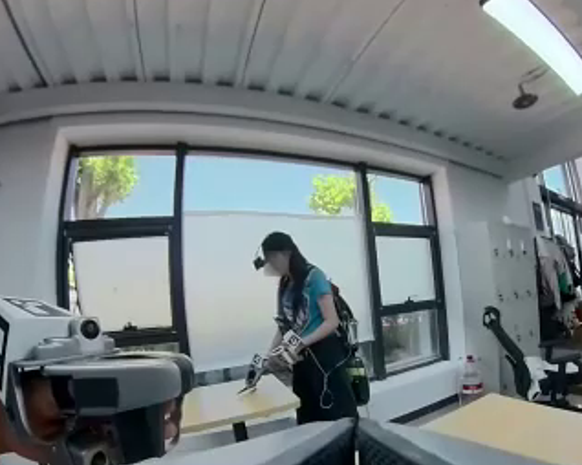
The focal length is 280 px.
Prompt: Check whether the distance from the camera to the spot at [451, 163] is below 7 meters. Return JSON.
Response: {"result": true}

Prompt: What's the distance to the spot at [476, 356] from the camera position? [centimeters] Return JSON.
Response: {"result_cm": 213.0}

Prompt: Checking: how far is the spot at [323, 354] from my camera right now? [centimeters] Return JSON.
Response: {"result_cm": 150.2}

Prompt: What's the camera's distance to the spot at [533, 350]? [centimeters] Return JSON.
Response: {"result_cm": 202.4}

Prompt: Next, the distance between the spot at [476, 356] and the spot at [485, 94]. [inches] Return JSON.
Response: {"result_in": 98.2}

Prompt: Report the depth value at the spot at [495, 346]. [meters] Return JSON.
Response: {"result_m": 1.946}

